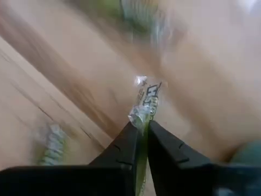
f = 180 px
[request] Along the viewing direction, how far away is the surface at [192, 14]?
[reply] 12.4 cm
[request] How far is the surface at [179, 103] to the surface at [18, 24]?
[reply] 12.1 cm
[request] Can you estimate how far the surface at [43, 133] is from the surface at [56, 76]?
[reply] 4.0 cm
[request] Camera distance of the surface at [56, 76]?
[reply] 11.8 cm
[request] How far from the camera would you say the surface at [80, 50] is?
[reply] 11.8 cm
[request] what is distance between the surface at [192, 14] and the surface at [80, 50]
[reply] 8.1 cm
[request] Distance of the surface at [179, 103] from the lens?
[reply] 12.8 cm
